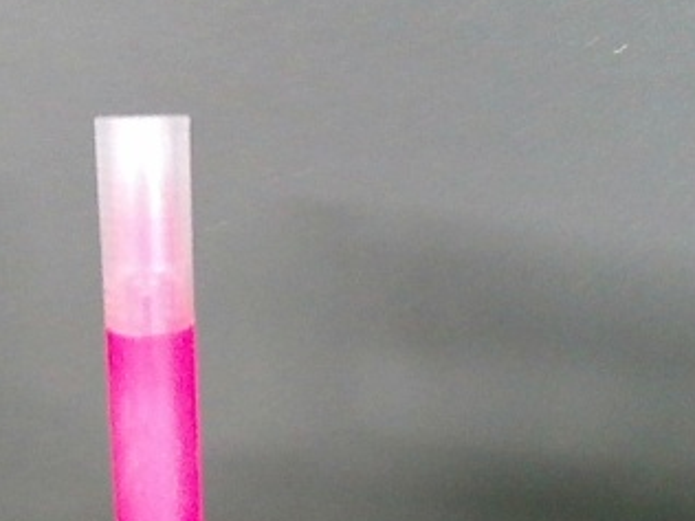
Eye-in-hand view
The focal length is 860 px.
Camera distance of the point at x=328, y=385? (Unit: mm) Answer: roughly 295mm
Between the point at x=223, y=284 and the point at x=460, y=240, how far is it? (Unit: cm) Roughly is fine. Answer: roughly 8cm
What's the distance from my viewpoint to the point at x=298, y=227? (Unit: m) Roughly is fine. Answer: roughly 0.28m
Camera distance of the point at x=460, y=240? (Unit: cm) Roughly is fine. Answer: roughly 29cm
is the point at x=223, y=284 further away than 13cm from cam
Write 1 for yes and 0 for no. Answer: 1
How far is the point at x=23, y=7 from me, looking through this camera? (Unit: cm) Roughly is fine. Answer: roughly 26cm
